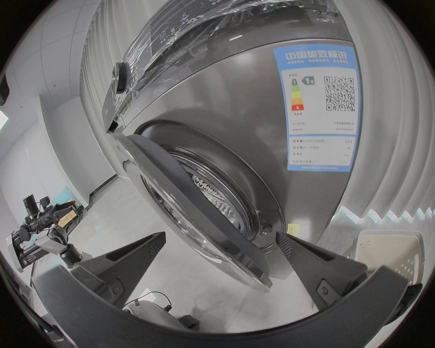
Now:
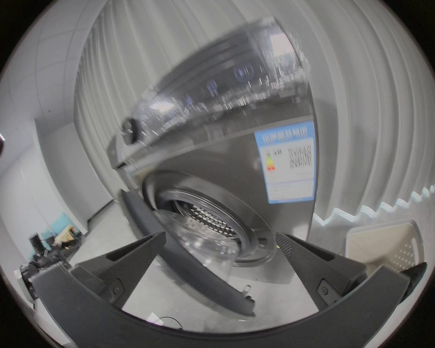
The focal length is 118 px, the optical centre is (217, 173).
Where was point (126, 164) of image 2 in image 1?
[117, 123]
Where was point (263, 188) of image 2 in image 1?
[282, 142]
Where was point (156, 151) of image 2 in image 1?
[143, 97]
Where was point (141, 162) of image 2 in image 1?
[129, 116]
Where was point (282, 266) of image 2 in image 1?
[282, 261]
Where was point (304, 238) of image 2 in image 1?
[321, 230]
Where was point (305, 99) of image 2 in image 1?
moved
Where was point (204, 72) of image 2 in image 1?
out of view
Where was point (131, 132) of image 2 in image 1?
[119, 77]
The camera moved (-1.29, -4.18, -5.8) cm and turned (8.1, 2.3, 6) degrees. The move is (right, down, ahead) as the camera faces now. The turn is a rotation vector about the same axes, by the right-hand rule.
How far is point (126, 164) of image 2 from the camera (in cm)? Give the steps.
Match in image 1: (117, 123)
Lens distortion: too large to triangulate
Depth ≈ 30.4 cm
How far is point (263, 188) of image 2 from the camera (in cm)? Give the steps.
Match in image 1: (282, 142)
Lens distortion: too large to triangulate
Depth ≈ 16.4 cm
